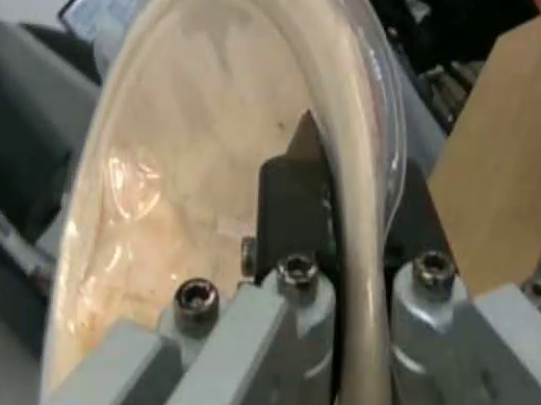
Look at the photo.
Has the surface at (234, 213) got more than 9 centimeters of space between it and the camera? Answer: yes
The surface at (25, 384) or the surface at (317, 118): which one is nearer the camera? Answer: surface at (317, 118)
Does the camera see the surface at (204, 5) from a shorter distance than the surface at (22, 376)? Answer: yes
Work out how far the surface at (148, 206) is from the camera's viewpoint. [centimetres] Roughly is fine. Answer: 20
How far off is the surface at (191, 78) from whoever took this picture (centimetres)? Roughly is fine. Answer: 18
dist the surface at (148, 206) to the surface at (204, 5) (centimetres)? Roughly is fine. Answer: 7
